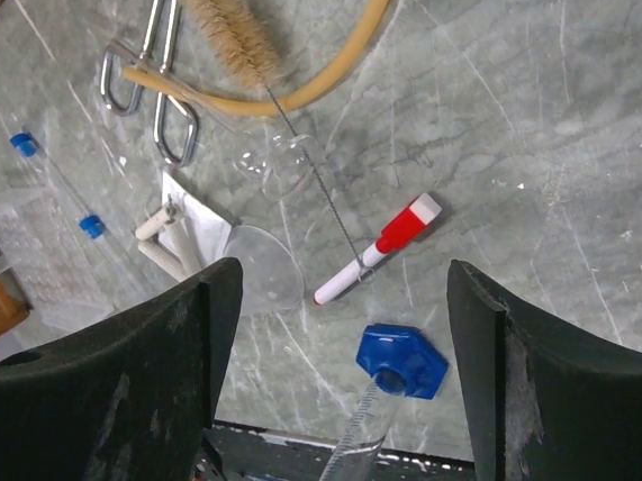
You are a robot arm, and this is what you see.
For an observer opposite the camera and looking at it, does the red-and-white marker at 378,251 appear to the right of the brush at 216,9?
no
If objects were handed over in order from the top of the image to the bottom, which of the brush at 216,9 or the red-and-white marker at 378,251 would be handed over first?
the brush
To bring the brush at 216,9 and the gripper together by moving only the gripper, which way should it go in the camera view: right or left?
left
